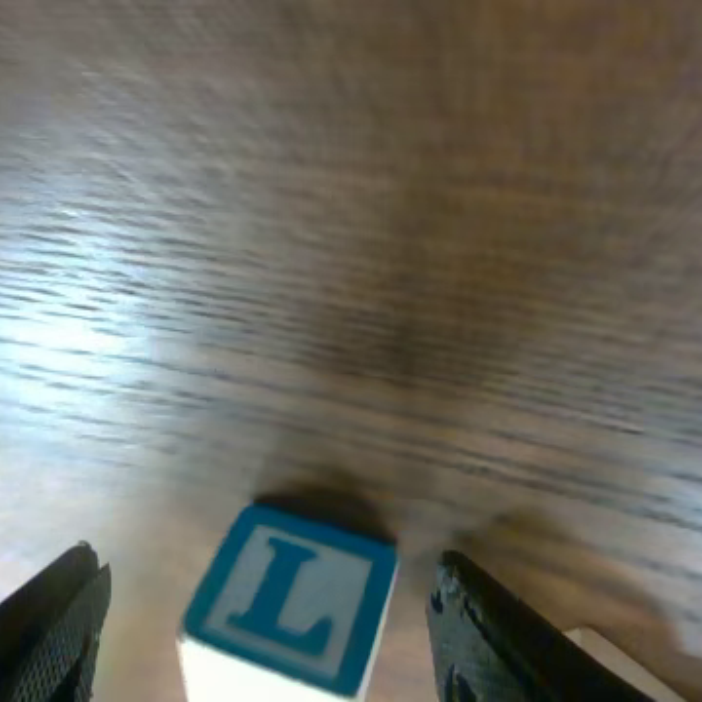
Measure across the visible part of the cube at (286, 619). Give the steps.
Actual span ≈ 2.9 cm
Edges: (196, 595), (377, 643)
Span in the image = √((377 - 196)² + (643 - 595)²) = 187 px
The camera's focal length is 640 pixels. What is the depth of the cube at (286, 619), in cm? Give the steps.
Distance = focal length · actual span / span in the image = 640 · 2.9 / 187 = 9.9 cm
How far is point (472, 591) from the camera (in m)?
0.08
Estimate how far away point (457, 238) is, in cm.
7.5
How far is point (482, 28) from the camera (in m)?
0.06
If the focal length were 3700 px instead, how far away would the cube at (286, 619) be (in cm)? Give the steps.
Distance = focal length · actual span / span in the image = 3700 · 2.9 / 187 = 57.4 cm
